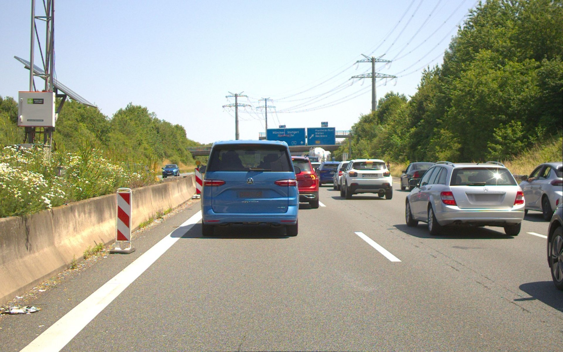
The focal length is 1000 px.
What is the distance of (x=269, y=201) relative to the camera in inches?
742

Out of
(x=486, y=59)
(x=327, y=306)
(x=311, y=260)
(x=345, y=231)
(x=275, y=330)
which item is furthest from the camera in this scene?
(x=486, y=59)

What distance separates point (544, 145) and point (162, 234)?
166 feet

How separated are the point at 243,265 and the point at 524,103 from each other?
55777mm

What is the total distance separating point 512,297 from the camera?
11106 millimetres

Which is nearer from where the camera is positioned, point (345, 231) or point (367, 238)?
point (367, 238)

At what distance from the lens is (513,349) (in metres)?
8.08

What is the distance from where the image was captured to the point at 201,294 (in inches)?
445

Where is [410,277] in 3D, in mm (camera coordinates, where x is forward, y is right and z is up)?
(13054, 1693, -1354)

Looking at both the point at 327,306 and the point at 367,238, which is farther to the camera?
the point at 367,238

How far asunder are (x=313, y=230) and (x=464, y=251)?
5055 mm

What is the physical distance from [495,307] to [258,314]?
246cm

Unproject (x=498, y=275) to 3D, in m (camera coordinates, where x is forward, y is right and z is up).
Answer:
(13.22, 2.89, -1.34)

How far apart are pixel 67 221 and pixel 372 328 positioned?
6.18m

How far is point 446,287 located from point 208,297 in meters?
2.91

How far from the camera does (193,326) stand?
357 inches

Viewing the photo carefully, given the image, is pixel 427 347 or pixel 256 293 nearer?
pixel 427 347

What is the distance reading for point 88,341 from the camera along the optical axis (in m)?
8.45

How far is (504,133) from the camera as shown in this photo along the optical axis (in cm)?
6868

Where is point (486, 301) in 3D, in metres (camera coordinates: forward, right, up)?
(10.68, 2.20, -1.37)

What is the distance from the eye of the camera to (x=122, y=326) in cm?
902

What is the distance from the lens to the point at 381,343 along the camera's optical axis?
8405mm

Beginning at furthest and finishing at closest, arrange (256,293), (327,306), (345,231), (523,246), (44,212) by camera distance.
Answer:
(345,231), (523,246), (44,212), (256,293), (327,306)
